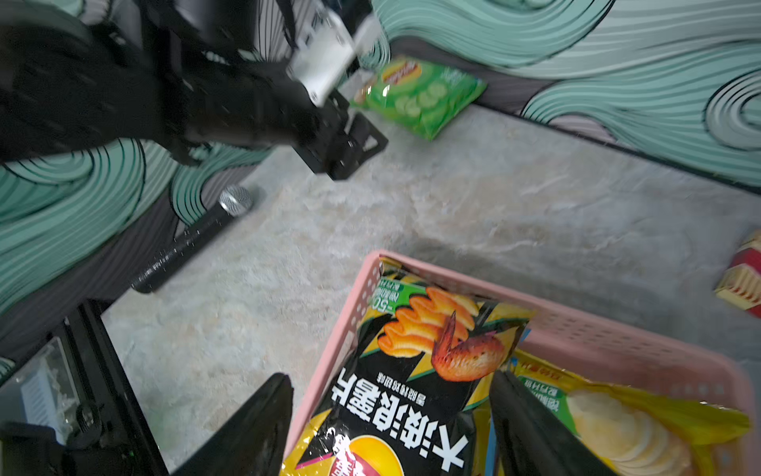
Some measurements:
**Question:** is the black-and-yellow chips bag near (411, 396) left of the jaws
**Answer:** no

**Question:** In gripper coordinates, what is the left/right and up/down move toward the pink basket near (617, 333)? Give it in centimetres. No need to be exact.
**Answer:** right by 21 cm; down by 10 cm

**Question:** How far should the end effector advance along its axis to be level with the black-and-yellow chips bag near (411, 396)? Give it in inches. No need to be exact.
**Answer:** 3 in

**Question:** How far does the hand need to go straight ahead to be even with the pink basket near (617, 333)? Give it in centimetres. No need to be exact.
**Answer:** 12 cm

